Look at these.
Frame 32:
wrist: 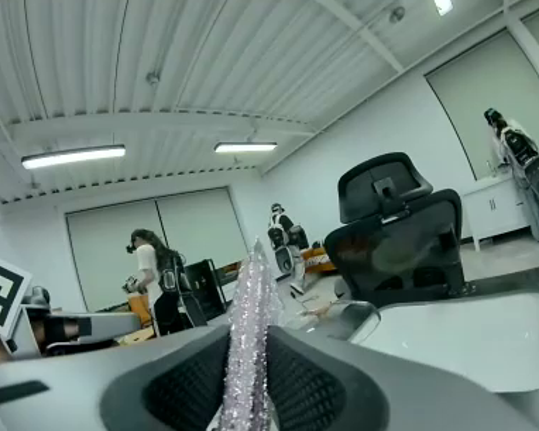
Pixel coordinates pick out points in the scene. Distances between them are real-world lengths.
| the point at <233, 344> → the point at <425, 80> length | 4.15 m |
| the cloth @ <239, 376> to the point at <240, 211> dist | 5.01 m |
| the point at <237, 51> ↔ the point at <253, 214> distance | 3.73 m |
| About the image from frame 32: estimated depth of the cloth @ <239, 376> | 0.08 m |
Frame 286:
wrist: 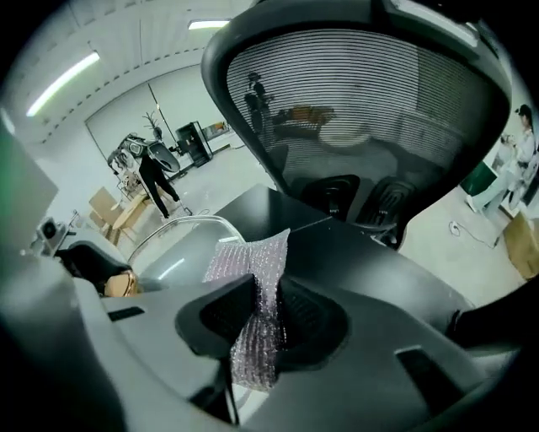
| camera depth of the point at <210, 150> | 3.25 m |
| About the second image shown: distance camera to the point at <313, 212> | 0.18 m |
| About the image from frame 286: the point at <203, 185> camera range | 2.15 m |
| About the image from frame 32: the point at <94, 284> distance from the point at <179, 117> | 3.25 m |
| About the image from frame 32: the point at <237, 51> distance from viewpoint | 1.89 m |
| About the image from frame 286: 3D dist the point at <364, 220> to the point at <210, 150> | 3.95 m |
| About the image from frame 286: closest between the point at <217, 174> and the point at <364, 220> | The point at <364, 220> |
